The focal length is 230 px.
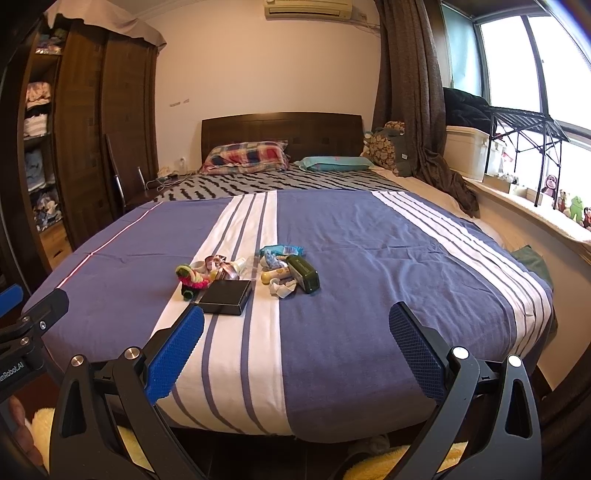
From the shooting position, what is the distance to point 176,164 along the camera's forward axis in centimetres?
194.3

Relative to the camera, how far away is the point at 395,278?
39.5 cm

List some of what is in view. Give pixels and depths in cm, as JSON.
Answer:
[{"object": "box", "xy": [225, 297], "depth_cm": 33.4}, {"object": "crumpled paper", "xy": [283, 288], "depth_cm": 35.8}]

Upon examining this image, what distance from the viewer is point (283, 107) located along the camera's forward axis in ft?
5.870

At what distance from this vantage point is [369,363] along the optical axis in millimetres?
252

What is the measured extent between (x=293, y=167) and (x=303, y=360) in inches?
62.64

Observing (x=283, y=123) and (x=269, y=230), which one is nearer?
(x=269, y=230)

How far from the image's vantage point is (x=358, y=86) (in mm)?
1706

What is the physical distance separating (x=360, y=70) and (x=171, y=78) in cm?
183.8

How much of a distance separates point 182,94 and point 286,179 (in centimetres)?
151.1

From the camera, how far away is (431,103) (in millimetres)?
1063

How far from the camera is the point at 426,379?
66 millimetres

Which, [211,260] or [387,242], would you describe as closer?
[211,260]

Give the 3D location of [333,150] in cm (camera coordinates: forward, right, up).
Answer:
(190.6, 34.5, 83.2)

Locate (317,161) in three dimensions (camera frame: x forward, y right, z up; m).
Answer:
(1.583, 0.162, 0.599)

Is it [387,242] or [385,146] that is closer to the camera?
[387,242]

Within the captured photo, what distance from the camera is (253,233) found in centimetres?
61.2

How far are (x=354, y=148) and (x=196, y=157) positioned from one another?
1.489 metres
